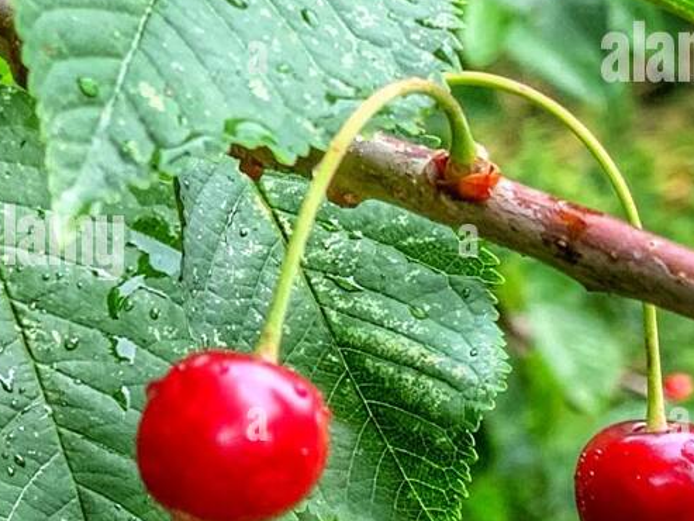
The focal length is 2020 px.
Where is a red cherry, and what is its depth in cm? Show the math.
Position in the image: (230, 440)
Opposite edges: (138, 454), (328, 424)
Span in pixels = sqrt((328 - 138)^2 + (454 - 424)^2) = 192 px
True span: about 1.9 cm
Depth = focal length * true span / span in pixels = 2020 * 1.9 / 192 = 20.0 cm
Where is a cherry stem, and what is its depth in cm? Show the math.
Position in the image: (625, 203)
Opposite edges: (515, 78), (665, 427)
Span in pixels = sqrt((665 - 515)^2 + (427 - 78)^2) = 380 px
True span: about 4.6 cm
Depth = focal length * true span / span in pixels = 2020 * 4.6 / 380 = 24.5 cm
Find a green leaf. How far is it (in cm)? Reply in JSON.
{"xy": [27, 402], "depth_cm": 23.4}
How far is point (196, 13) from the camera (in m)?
0.191
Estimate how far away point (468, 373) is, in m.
0.240
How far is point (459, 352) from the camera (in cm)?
24.0
